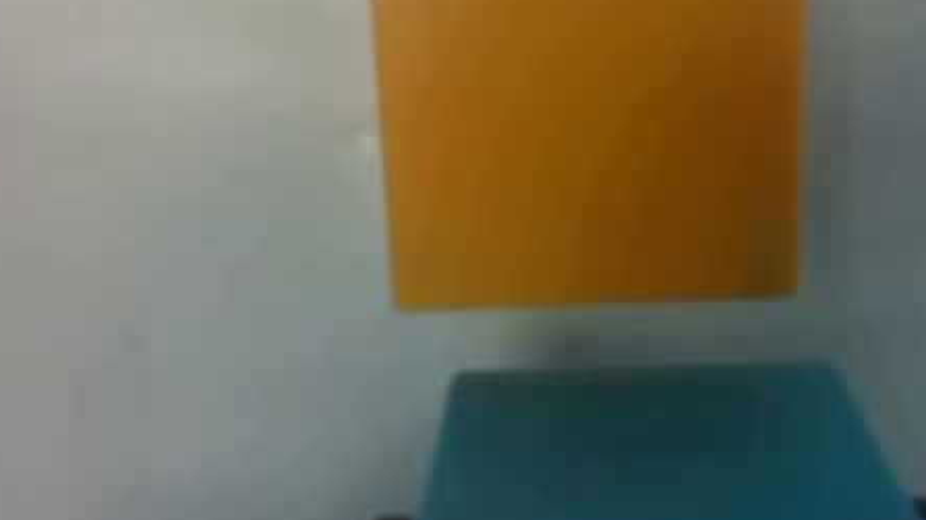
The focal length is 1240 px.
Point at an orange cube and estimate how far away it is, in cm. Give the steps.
Location: (591, 36)
Opposite edges: (379, 95), (800, 85)
Span in the image = sqrt((800 - 379)^2 + (95 - 85)^2) = 421 px
Physical span: about 3.8 cm
Distance = focal length * physical span / span in the image = 1240 * 3.8 / 421 = 11.2 cm
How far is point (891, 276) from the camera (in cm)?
15.6
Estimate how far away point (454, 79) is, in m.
0.112
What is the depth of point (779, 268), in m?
0.118
